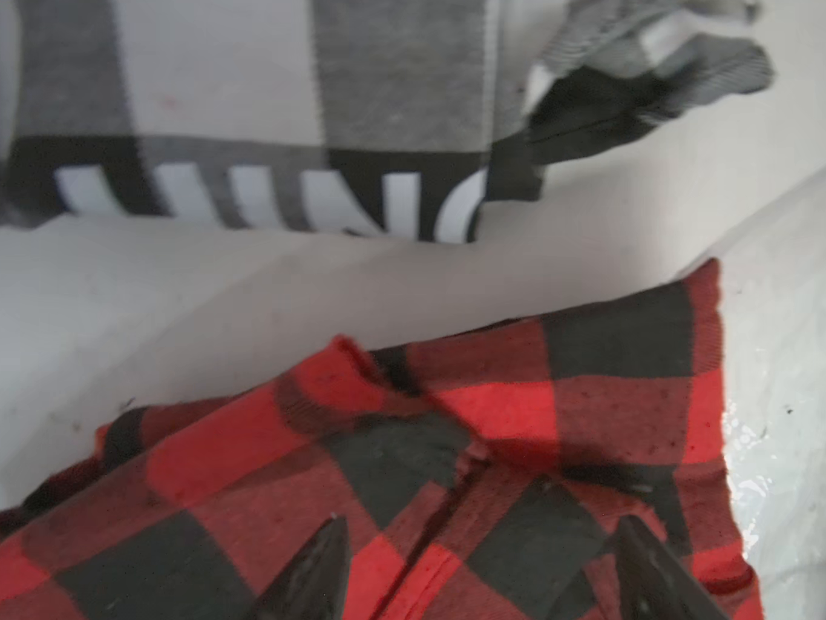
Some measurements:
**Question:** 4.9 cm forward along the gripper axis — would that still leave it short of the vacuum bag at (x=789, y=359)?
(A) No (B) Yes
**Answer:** B

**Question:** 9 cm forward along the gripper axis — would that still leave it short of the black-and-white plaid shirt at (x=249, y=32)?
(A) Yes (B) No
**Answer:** B

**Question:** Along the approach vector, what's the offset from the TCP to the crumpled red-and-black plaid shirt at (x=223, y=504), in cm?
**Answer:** 0.8 cm

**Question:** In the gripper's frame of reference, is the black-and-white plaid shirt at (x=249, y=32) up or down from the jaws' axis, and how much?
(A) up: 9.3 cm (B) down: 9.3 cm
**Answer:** A

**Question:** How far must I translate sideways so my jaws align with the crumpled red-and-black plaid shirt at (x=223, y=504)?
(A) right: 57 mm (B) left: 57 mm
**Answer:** B

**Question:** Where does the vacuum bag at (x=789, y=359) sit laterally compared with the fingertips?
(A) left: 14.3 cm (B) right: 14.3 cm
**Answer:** B

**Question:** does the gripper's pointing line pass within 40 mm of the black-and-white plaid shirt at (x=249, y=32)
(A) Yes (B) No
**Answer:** B

